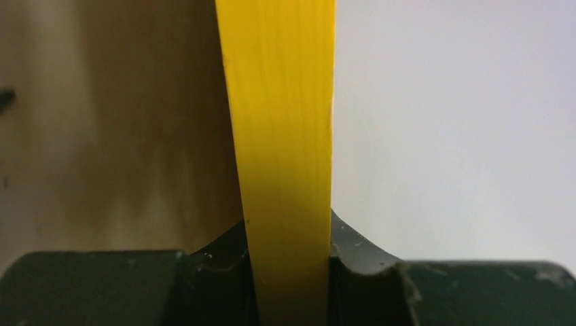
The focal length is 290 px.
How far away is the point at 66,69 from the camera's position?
0.10m

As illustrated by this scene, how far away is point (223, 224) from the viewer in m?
0.25

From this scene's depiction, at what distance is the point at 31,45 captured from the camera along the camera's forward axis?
3.42 inches

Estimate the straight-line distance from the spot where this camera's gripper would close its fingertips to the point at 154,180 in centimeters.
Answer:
7.2

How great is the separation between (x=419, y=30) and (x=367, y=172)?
279mm

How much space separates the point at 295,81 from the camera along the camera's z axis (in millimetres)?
56

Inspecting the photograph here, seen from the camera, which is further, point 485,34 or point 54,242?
point 485,34

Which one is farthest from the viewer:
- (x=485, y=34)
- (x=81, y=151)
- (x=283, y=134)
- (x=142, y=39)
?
(x=485, y=34)

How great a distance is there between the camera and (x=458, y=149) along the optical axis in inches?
21.28

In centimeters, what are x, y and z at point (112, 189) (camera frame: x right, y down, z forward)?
(-7.5, 1.1, 12.1)

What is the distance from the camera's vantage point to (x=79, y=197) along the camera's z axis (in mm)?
105

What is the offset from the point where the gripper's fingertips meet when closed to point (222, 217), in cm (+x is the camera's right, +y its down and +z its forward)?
(-5.9, 2.6, 9.5)

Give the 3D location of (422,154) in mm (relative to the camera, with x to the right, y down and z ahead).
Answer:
(243, -16, 550)

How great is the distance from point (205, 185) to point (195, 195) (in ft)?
0.06

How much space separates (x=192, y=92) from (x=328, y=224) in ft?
0.49

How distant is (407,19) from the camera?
0.54 m

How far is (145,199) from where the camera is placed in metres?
0.14

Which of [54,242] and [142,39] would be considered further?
[142,39]

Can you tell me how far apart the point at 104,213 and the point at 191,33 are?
123 millimetres

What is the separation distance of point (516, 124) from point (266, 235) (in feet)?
2.03

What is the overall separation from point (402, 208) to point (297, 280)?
531mm

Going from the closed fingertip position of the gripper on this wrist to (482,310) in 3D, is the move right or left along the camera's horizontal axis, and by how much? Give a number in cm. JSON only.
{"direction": "right", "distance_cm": 2.0}

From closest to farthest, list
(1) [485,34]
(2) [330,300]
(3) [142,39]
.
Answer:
(2) [330,300]
(3) [142,39]
(1) [485,34]

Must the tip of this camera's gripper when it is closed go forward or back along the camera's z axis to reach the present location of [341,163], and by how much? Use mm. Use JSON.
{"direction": "forward", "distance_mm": 420}

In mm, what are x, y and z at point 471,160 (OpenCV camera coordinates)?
(330, -4, 539)

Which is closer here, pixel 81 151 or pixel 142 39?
pixel 81 151

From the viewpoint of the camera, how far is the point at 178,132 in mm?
172
